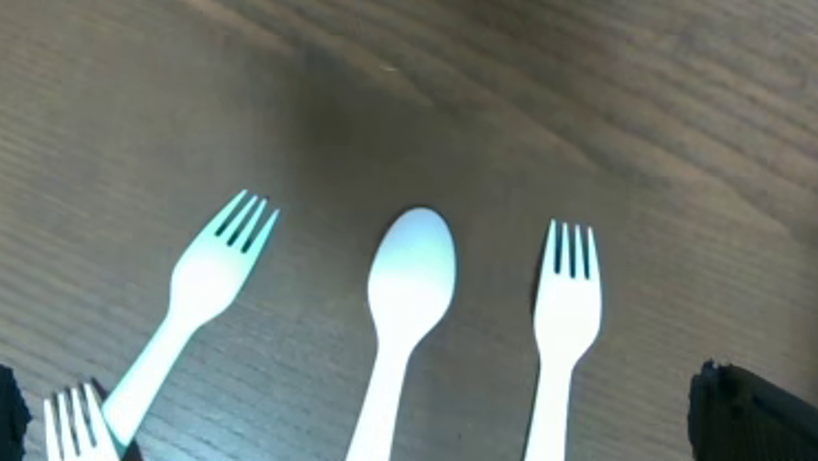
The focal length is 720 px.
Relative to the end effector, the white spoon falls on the right.
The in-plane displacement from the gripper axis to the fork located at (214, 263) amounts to 2.0 inches left and 3.5 inches down.
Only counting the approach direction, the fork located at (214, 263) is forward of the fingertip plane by 6.2 inches.
